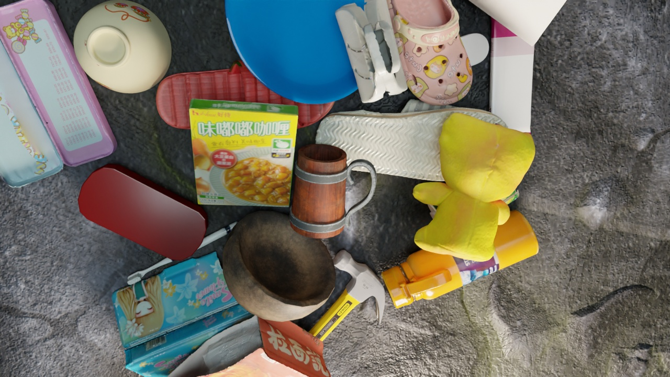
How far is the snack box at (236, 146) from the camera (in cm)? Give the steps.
Opposite edges: (192, 153), (294, 152)
True size ≈ 13.7 cm
Apparent size = √((294 - 192)² + (153 - 152)²) = 102 px
Focal length ≈ 480 px
Depth = focal length × true size / apparent size = 480 × 13.7 / 102 = 64.5 cm
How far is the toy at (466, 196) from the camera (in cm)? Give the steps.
Opposite edges: (495, 124), (441, 254)
True size ≈ 18.8 cm
Apparent size = √((495 - 441)² + (254 - 124)²) = 141 px
Depth = focal length × true size / apparent size = 480 × 18.8 / 141 = 64.0 cm
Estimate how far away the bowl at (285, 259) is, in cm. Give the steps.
Opposite edges: (222, 265), (334, 266)
True size ≈ 15.7 cm
Apparent size = √((334 - 222)² + (266 - 265)²) = 112 px
Depth = focal length × true size / apparent size = 480 × 15.7 / 112 = 67.3 cm
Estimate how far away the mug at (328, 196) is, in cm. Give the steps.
Opposite edges: (329, 145), (329, 238)
True size ≈ 12.9 cm
Apparent size = 238 - 145 = 93 px
Depth = focal length × true size / apparent size = 480 × 12.9 / 93 = 66.6 cm
